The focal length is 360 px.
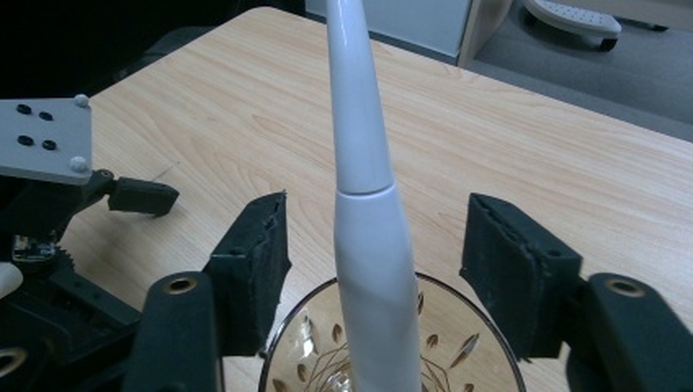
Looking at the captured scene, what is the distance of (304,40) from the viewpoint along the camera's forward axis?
42.0cm

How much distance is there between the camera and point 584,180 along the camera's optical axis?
0.280m

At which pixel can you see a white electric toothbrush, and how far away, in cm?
[368, 221], 8.2 cm

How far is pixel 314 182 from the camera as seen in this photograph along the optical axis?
0.929ft

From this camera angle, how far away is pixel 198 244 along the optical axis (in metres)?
0.250

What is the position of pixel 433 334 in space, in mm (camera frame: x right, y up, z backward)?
(34, -53, -135)

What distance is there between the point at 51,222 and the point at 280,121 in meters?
0.207

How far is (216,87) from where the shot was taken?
0.365 metres

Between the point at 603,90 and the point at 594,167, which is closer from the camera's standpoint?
the point at 594,167

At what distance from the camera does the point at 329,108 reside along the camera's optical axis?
34.1 cm

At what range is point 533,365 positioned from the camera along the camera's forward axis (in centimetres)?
19.8

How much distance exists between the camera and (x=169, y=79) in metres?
0.377

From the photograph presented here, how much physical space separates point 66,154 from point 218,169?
154 millimetres

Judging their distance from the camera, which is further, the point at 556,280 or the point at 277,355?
the point at 277,355

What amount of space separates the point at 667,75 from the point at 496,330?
5.662 feet

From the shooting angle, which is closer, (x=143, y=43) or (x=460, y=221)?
(x=460, y=221)

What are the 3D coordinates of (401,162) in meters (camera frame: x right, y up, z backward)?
(0.046, 0.027, -0.295)

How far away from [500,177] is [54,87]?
1.429 metres

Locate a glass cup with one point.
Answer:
[327,343]
